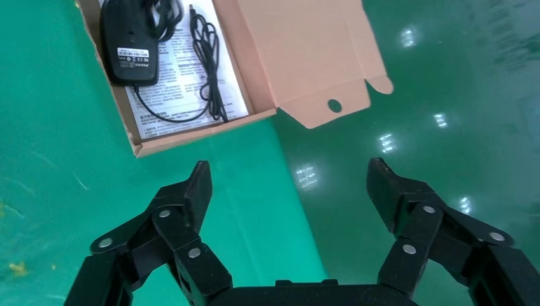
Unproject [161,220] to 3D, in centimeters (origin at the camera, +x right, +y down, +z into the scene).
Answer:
(-4.0, 2.4, 10.1)

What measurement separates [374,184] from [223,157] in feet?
0.86

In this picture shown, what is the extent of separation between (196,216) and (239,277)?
275 mm

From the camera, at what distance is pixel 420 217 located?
0.10 meters

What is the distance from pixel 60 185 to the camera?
28.1 cm

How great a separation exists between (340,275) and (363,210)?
0.399ft

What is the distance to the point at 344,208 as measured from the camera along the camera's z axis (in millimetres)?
476

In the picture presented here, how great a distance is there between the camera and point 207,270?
0.08 meters

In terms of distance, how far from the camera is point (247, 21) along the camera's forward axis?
0.40 meters

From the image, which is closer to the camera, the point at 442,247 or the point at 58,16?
the point at 442,247

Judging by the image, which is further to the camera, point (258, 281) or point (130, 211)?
point (258, 281)

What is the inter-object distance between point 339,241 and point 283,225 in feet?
0.37

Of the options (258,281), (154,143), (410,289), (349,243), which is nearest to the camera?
(410,289)

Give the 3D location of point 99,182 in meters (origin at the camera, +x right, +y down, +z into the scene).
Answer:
(-0.186, 0.029, 0.299)

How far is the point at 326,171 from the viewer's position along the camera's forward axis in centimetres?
46.8

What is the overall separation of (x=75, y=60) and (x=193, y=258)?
0.33m

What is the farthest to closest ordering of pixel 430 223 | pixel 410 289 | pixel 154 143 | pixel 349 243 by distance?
pixel 349 243
pixel 154 143
pixel 430 223
pixel 410 289

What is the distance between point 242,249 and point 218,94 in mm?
213

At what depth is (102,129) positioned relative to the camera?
12.12 inches

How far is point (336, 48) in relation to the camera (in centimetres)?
46.5

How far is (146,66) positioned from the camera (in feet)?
1.07

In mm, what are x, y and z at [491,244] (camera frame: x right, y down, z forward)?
(72, 29, 90)

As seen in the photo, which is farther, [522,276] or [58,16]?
[58,16]
